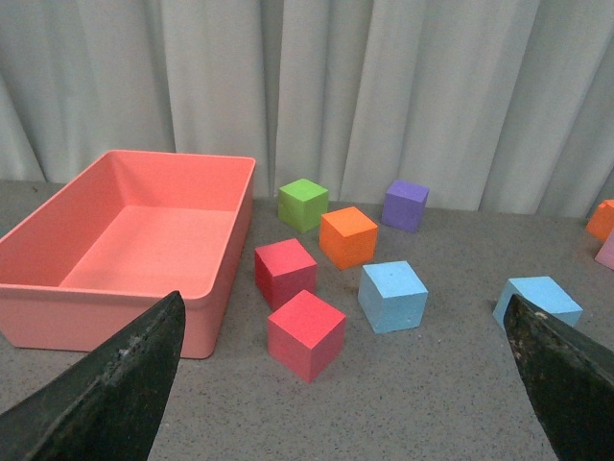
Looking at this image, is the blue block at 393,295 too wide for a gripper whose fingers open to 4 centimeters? yes
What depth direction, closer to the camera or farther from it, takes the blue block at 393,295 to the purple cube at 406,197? farther
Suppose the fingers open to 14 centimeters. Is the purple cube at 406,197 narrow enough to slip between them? yes
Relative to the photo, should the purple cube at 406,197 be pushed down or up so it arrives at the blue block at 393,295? down
